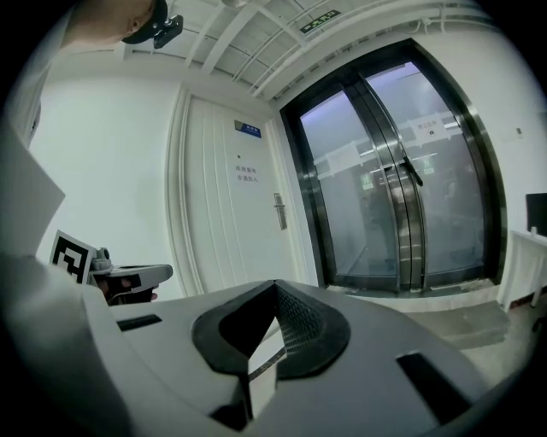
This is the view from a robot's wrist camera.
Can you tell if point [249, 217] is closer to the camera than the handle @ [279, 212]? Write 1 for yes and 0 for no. 1
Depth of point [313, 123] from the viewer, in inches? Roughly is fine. approx. 50 in
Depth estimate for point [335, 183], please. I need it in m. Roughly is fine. approx. 1.22 m
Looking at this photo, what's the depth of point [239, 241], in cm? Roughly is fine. approx. 84 cm
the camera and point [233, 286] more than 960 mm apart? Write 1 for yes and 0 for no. 0
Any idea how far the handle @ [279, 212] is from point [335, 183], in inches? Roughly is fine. approx. 26 in
